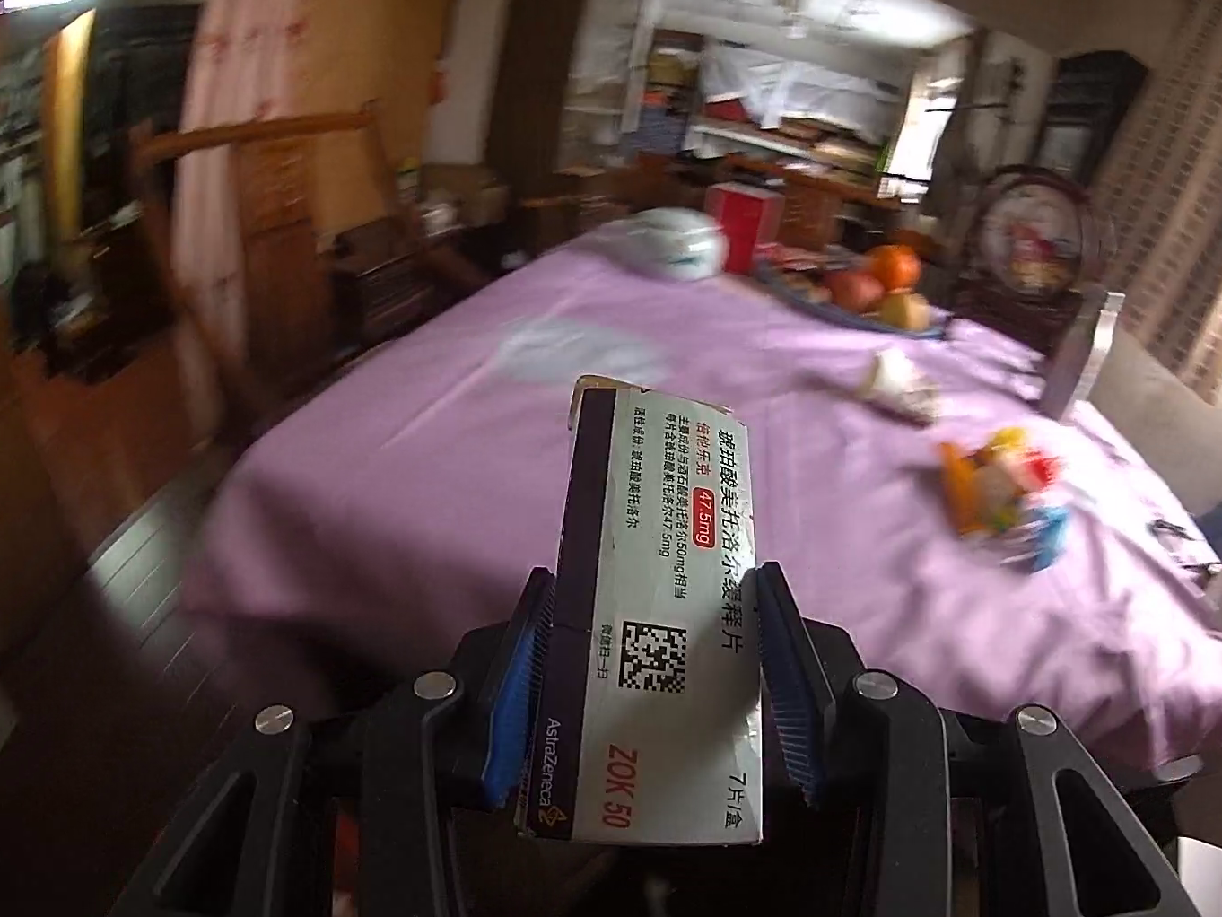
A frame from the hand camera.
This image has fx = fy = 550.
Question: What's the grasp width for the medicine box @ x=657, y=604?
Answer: About 4.4cm.

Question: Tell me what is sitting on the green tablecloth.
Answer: The tablecloth is pinkish-purple, not green, and it has fruit, a colorful item and several other things on it.

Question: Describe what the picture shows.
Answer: A black gripper with blue pads holds a white and dark purple AstraZeneca medicine box in front of a table with a pinkish-purple cloth, fruit and other items in a cluttered room.

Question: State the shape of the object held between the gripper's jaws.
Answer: A rectangular box

